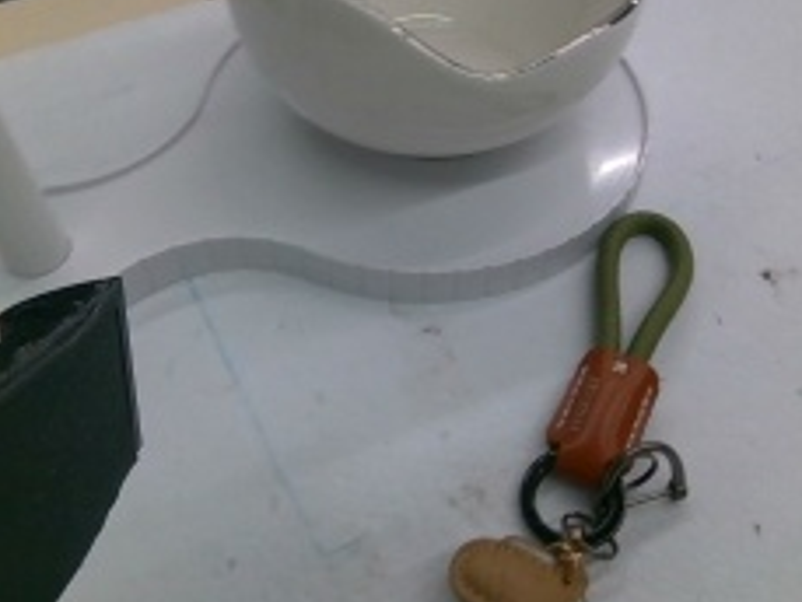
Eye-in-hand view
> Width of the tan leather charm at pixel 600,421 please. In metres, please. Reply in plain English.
The tan leather charm at pixel 600,421 is approximately 0.02 m in width.
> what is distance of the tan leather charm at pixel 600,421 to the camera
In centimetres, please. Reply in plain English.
The tan leather charm at pixel 600,421 is at a depth of 21 cm.
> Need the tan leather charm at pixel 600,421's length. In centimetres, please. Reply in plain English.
The physical length of the tan leather charm at pixel 600,421 comes to roughly 4 cm.
